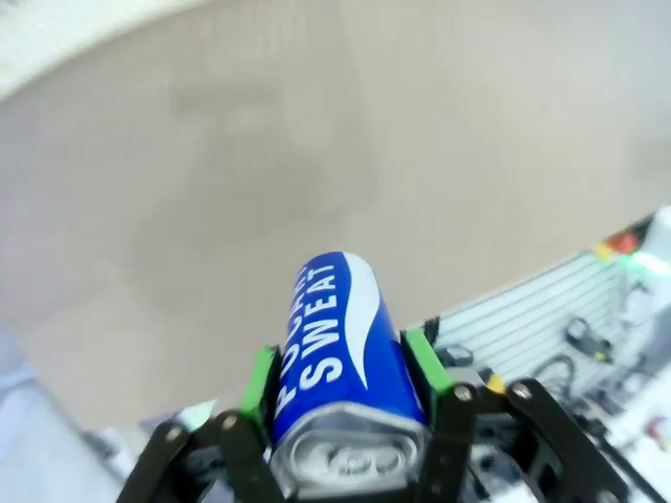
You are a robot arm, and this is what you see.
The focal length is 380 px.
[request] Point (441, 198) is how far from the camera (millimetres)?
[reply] ~342 mm.
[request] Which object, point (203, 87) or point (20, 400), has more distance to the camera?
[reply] Point (20, 400).
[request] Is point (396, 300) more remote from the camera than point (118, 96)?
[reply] Yep.
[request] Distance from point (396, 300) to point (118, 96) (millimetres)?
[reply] ~310 mm.
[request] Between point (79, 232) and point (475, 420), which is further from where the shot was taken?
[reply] Point (79, 232).
